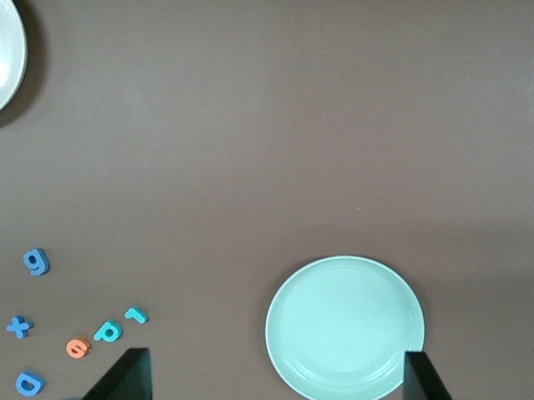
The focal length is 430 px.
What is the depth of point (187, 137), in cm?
53.2
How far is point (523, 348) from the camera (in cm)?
55.8
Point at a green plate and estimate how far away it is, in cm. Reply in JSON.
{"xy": [345, 318], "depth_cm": 55.5}
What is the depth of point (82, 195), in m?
0.544
